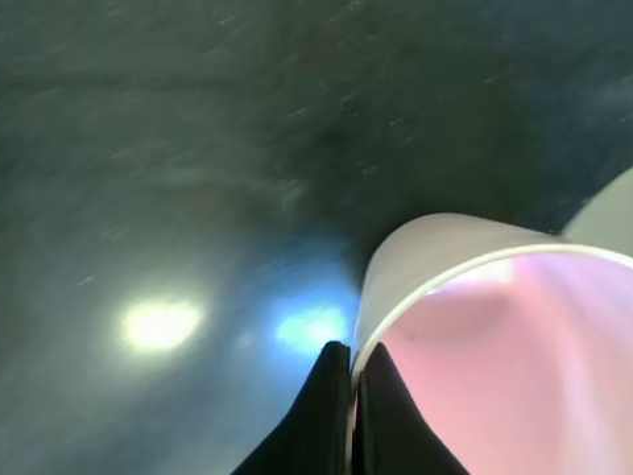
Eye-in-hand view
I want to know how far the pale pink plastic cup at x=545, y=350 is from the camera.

0.121 meters

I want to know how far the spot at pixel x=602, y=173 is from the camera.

0.164 meters

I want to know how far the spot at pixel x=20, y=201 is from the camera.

0.151 meters

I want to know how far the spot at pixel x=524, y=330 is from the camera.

0.131 meters

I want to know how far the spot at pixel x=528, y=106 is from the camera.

0.157 meters

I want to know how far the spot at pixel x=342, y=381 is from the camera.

0.078 meters

